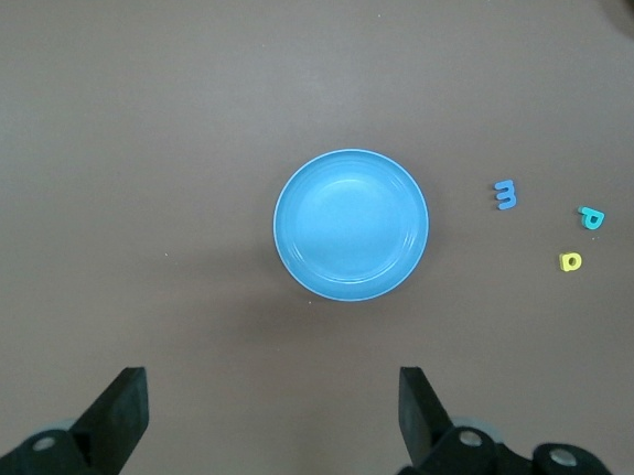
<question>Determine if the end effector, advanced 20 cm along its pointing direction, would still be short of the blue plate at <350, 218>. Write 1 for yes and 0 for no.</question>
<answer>1</answer>
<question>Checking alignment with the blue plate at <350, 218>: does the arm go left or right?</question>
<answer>Should be right.</answer>
